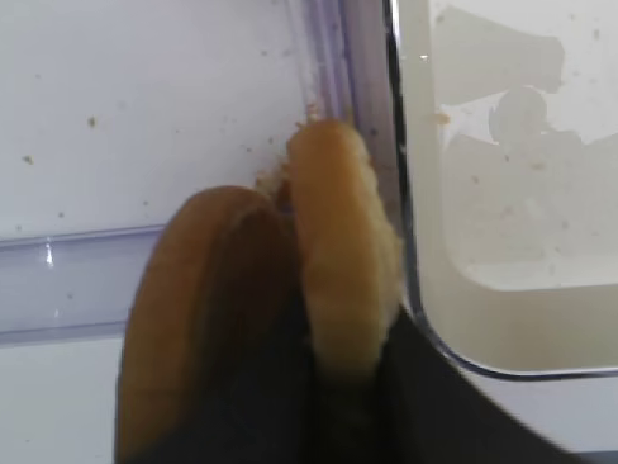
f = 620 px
closer: the point at column 25, row 31 or the point at column 100, row 302	the point at column 25, row 31
line length the point at column 134, row 448 to the point at column 100, row 302	10.2cm
the point at column 134, row 448 depth value	9.8cm
the point at column 148, row 328 z-depth	10.2cm
